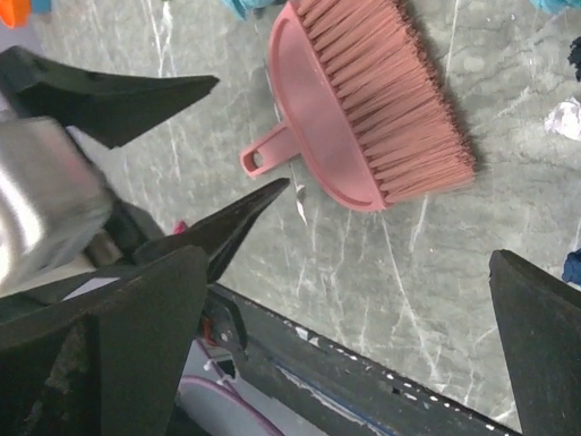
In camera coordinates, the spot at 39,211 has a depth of 15.8cm.
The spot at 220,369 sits 63.9cm from the camera.
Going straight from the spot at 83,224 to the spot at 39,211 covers 2.3cm.
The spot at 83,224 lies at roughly 18.1cm from the camera.
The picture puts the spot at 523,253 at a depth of 21.3cm.
